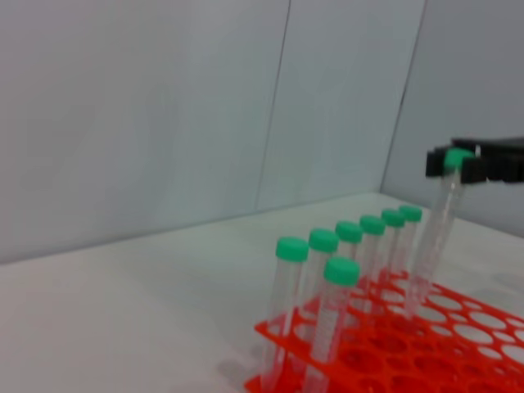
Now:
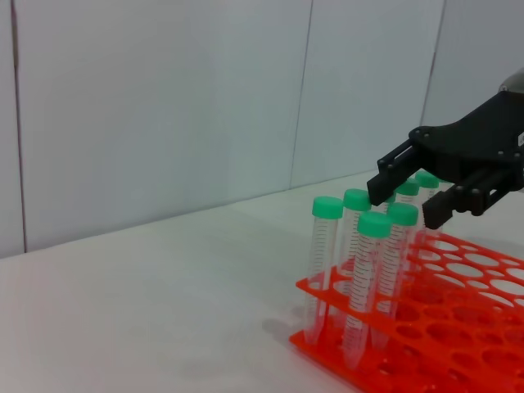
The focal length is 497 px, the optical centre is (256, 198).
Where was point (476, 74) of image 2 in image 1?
[443, 105]
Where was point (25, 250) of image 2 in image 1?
out of view
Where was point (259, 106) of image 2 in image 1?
[227, 128]
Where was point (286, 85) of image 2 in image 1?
[257, 108]
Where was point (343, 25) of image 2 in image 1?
[316, 51]
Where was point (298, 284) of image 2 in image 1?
[257, 328]
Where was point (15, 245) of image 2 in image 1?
out of view
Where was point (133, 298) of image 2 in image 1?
[81, 333]
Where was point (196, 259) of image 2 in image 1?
[152, 289]
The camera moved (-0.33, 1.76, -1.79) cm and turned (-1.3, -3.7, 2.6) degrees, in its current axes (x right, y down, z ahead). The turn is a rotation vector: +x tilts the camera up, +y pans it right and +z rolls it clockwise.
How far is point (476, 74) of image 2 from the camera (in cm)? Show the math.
Same point in image 1: (443, 105)
Lens distortion: small
With the camera's turn undone = (443, 105) rotated by (1.3, 3.7, -2.6) degrees = (477, 81)
Disparity in y = 81 - 74 = 7 px, too small to triangulate
Estimated depth ~ 91.2 cm
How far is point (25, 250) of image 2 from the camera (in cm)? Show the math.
Same point in image 1: out of view, so can't triangulate
Estimated depth ~ 50.1 cm
